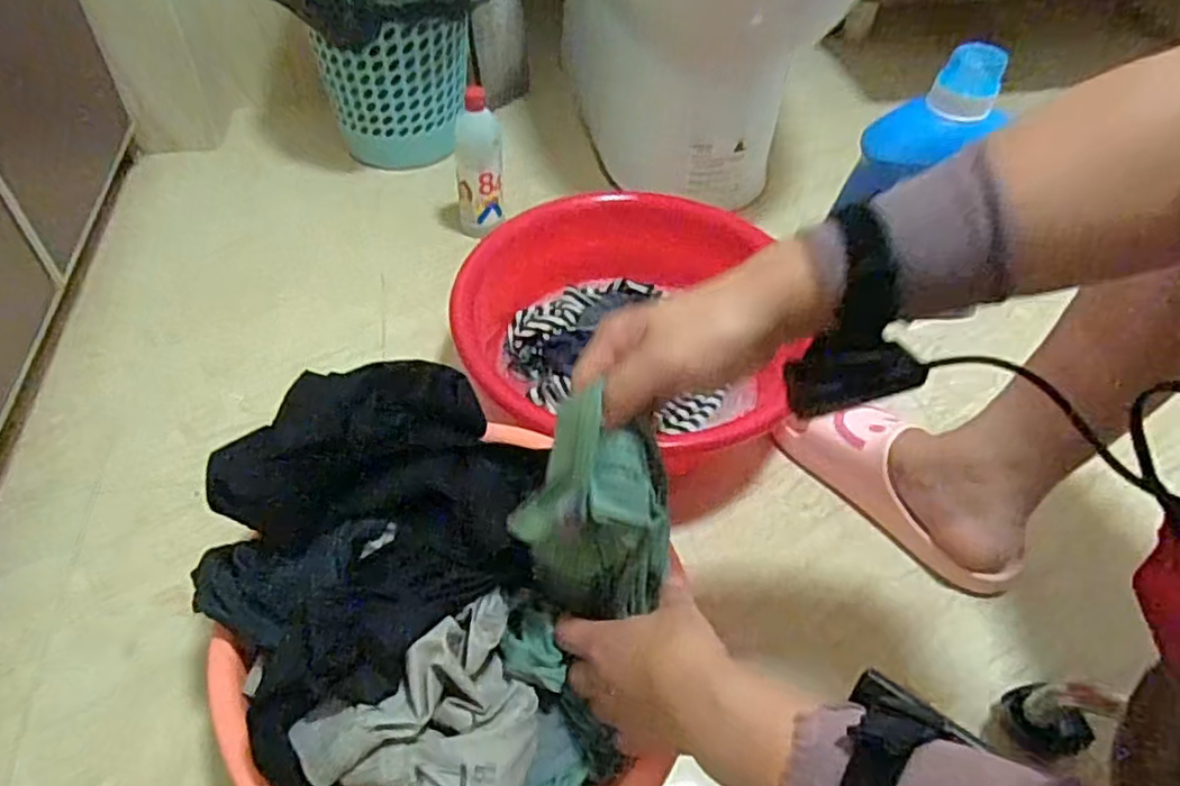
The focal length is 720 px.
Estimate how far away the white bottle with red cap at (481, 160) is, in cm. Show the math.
Endpoints: (478, 84), (477, 236)
True size ~ 20.0 cm
Size in the image = sqrt((478 - 477)**2 + (236 - 84)**2) = 152 px
Depth = focal length * true size / size in the image = 720 * 20.0 / 152 = 94.7 cm
